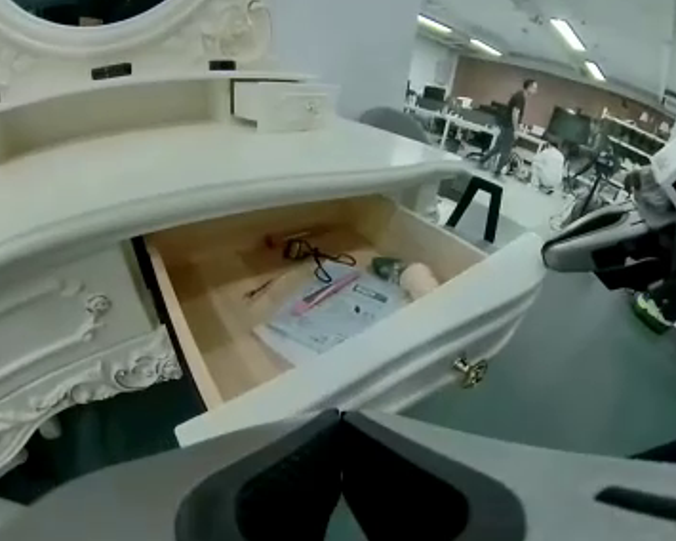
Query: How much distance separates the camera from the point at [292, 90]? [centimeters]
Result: 40 cm
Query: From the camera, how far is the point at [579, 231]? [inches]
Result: 10 in
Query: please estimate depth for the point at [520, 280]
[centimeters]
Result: 23 cm
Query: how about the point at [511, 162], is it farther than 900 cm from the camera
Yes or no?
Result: no
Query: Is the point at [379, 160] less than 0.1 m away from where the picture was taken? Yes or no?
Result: no
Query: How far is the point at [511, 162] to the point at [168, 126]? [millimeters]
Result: 5863 mm
